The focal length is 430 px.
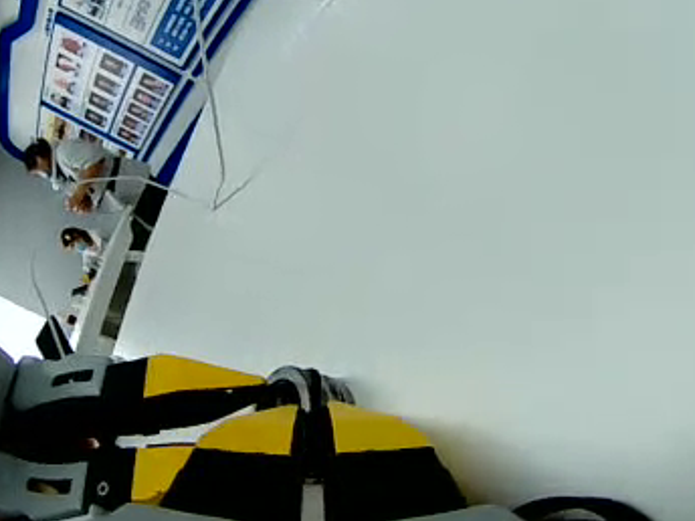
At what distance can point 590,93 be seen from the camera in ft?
0.34

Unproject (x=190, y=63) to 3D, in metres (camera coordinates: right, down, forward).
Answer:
(-1.011, -1.264, 2.426)

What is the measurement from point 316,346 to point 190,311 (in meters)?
0.20

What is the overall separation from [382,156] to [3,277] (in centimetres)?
469.4

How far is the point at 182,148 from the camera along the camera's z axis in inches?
124.25

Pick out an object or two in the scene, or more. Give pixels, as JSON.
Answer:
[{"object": "rubber ring", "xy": [306, 414]}]

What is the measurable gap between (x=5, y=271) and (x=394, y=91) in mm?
4691

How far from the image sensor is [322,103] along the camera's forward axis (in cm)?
27.9

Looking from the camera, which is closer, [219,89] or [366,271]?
[366,271]

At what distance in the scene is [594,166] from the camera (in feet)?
0.32

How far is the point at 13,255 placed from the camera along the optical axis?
134.30 inches

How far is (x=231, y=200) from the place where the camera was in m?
0.37

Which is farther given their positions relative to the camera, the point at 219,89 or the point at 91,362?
the point at 219,89

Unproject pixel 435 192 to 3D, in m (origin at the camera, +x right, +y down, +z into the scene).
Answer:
(0.032, -0.024, 0.150)

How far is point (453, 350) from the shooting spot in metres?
0.12

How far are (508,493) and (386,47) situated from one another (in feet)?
0.76

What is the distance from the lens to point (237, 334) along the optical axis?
0.798ft

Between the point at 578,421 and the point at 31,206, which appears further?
the point at 31,206
